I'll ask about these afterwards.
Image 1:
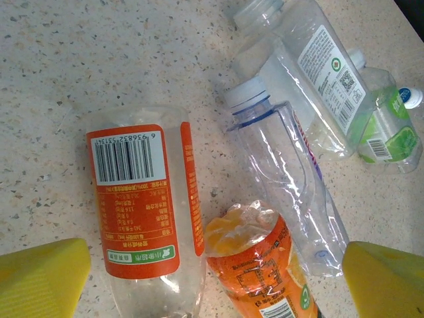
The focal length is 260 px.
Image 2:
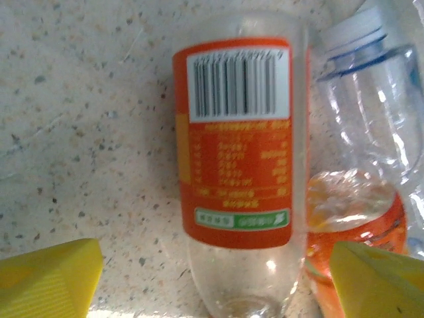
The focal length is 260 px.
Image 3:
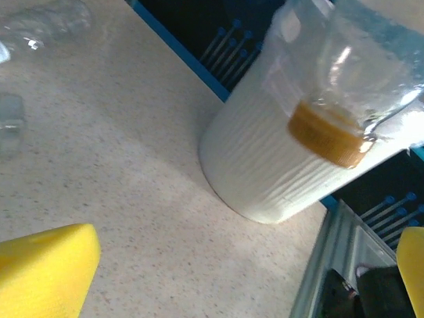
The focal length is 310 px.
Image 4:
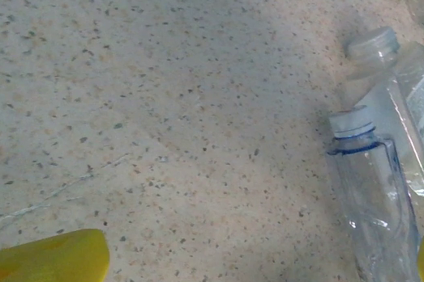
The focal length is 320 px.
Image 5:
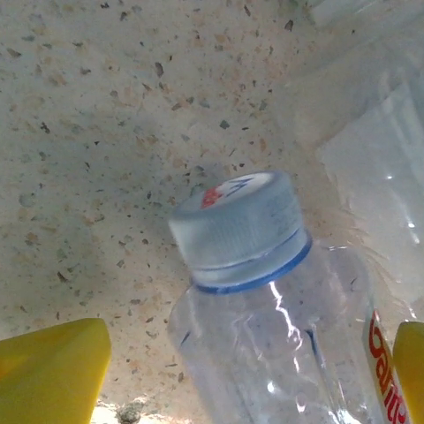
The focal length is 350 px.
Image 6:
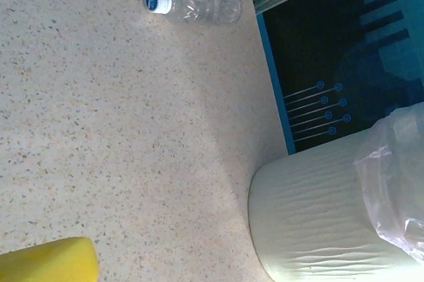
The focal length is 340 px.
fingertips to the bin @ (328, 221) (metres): 0.396
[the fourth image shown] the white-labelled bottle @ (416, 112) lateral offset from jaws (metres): right 0.132
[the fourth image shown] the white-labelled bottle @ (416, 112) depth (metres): 0.270
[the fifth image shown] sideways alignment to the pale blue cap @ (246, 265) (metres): left 0.001
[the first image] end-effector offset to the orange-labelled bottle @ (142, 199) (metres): left 0.034, up 0.001, forward 0.031
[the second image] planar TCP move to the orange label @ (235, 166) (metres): right 0.007, up 0.029
